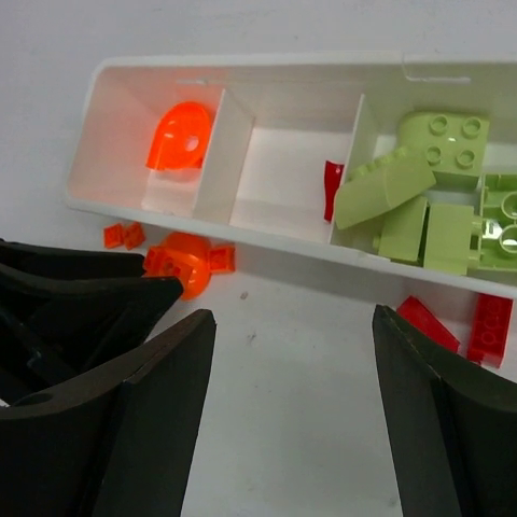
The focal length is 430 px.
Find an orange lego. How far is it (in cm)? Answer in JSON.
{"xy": [182, 134], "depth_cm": 28.3}
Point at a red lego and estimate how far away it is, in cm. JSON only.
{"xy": [493, 309], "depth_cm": 20.6}
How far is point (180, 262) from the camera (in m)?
0.277
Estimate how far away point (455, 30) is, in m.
0.246
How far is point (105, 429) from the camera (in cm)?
7.0
